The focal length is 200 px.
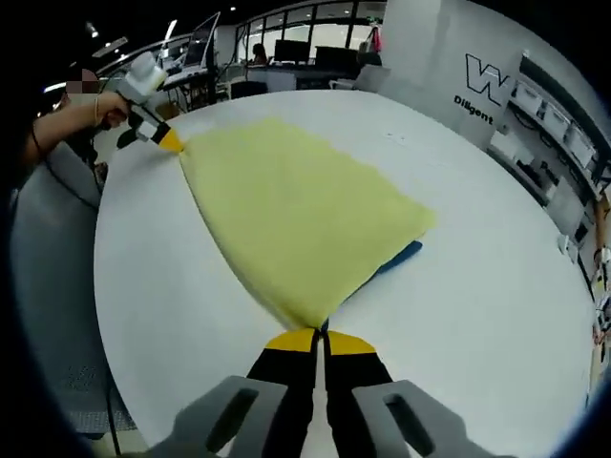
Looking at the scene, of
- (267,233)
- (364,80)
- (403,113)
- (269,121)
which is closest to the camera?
(267,233)

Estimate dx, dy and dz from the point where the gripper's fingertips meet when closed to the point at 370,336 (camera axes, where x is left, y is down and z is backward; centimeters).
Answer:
(-2.9, 1.7, -0.6)

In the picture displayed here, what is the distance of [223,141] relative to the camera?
29.3cm

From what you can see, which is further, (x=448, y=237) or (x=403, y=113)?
(x=403, y=113)

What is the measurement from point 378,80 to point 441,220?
84.36 inches

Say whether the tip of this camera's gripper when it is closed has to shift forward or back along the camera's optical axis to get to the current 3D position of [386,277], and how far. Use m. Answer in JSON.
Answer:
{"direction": "forward", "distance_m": 0.041}

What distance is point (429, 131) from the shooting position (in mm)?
529

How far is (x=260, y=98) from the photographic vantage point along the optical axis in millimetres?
517

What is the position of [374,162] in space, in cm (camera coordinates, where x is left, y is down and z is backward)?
(-9.3, -12.2, -29.6)

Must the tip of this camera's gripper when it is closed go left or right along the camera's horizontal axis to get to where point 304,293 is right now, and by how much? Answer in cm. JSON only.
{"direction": "left", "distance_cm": 2.1}

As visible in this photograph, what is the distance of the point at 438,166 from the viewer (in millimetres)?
343

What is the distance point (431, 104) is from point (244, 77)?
2441 millimetres

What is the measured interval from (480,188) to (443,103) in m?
0.760

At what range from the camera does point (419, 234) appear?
0.201m

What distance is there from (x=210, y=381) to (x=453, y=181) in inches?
17.92

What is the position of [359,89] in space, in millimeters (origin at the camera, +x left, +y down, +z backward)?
(-467, -1643, -1723)

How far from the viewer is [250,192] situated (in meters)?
0.215

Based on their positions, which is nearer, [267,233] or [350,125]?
[267,233]

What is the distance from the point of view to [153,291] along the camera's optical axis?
0.420ft

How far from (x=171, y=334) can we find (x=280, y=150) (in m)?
0.273

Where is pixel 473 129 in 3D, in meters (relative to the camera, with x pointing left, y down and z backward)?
(-1.696, -1.192, -1.442)

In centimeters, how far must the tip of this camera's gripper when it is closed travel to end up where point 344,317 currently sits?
1.7

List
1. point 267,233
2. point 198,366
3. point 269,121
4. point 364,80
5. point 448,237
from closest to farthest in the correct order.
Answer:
point 198,366, point 267,233, point 448,237, point 269,121, point 364,80

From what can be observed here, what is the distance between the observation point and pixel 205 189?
0.212m

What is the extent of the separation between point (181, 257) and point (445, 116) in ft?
3.878

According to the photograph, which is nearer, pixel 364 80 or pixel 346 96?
pixel 346 96

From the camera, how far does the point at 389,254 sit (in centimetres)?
17.6
